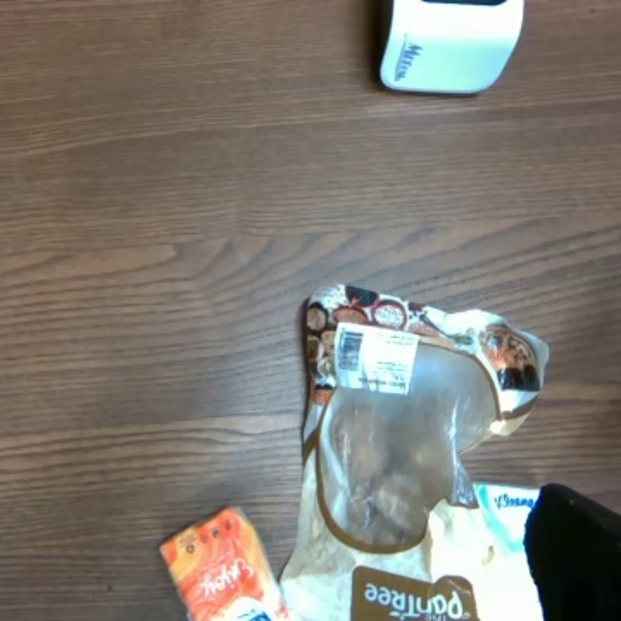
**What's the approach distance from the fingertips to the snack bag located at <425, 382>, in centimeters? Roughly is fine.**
It's 19 centimeters.

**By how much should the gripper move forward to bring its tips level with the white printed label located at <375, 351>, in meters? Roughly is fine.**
0.21 meters.

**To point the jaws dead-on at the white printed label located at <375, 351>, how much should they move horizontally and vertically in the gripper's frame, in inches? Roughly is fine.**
Move 3 inches right and 4 inches down.

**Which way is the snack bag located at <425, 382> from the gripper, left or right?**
Right, that's it.

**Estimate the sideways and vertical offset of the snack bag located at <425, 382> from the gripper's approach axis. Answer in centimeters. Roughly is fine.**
Move the gripper 10 centimeters right and 10 centimeters down.

